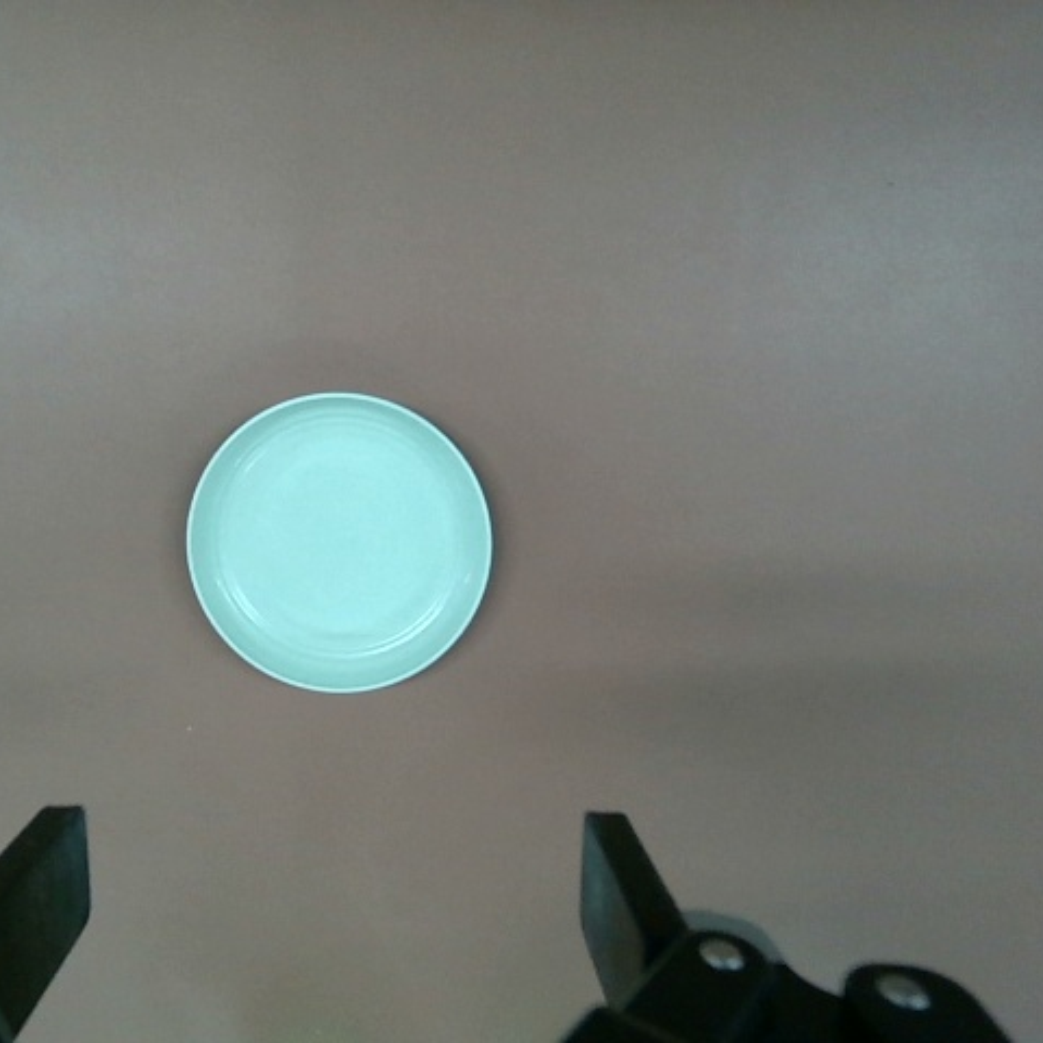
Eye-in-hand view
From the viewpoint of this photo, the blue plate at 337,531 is 567 millimetres away.
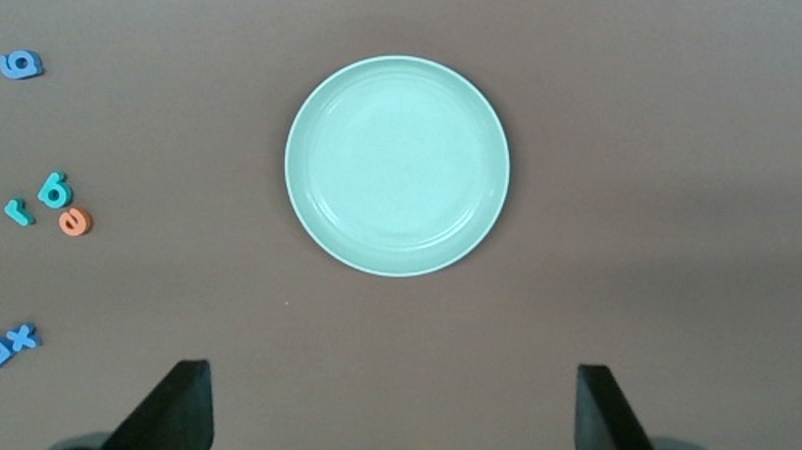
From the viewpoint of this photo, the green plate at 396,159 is 568 millimetres away.
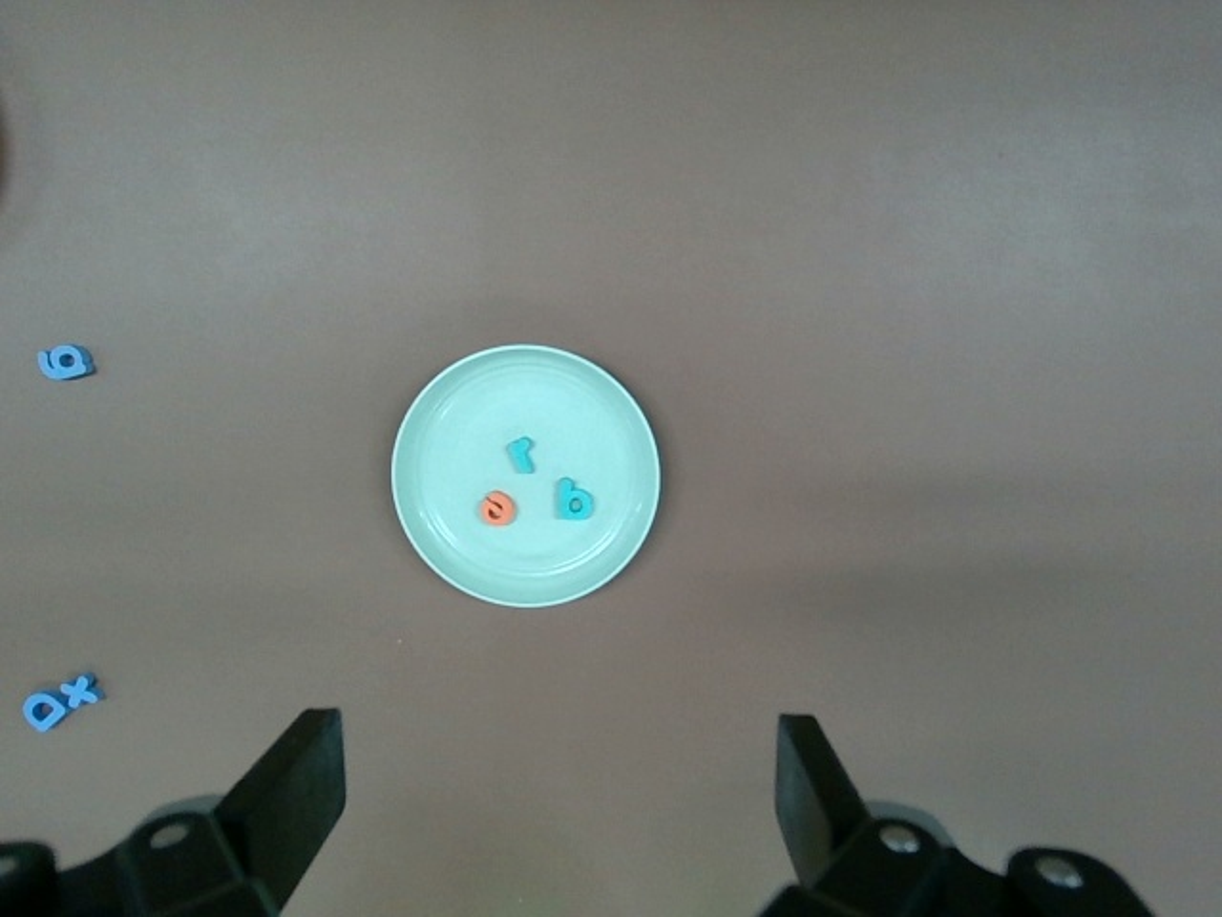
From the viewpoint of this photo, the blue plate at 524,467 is 566 millimetres away.
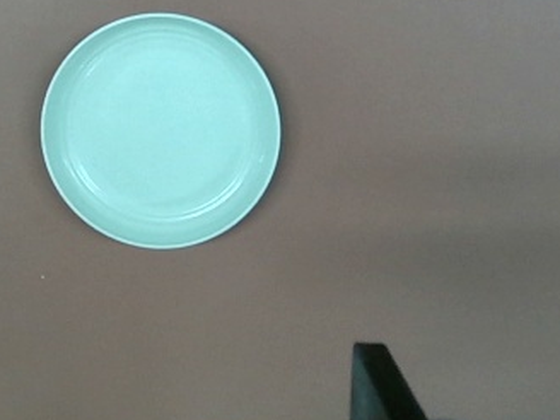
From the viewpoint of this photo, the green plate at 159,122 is 567 millimetres away.
